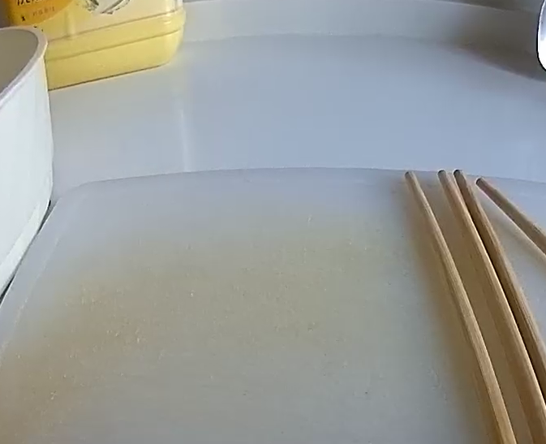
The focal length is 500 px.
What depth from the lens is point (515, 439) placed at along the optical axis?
0.372ft

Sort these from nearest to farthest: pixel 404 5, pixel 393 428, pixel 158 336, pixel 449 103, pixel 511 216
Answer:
pixel 393 428 < pixel 158 336 < pixel 511 216 < pixel 449 103 < pixel 404 5

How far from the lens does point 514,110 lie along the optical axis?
0.296 meters

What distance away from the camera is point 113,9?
1.108 ft

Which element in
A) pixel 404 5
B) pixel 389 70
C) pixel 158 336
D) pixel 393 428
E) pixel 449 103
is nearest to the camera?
pixel 393 428

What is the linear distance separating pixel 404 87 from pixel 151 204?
0.192 m

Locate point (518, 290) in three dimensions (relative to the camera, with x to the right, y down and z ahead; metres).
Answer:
(0.084, 0.020, 0.155)

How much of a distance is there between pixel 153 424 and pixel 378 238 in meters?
0.103

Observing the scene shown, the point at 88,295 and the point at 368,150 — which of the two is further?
the point at 368,150

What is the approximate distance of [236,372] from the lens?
139 mm

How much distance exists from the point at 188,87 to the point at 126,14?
85 mm

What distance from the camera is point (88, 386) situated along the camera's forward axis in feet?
0.455

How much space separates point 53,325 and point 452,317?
13.5 cm

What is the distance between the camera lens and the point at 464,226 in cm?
18.3

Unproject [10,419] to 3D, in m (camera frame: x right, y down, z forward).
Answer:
(-0.084, 0.055, 0.132)

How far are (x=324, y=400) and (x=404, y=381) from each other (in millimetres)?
24

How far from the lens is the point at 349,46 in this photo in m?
0.388

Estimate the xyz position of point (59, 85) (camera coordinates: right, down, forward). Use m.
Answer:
(-0.173, -0.119, 0.372)

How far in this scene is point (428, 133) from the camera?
0.264m

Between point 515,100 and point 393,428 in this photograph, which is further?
point 515,100

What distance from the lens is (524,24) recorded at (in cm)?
39.4

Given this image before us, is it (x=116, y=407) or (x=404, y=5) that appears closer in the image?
(x=116, y=407)

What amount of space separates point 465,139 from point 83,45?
0.281 metres
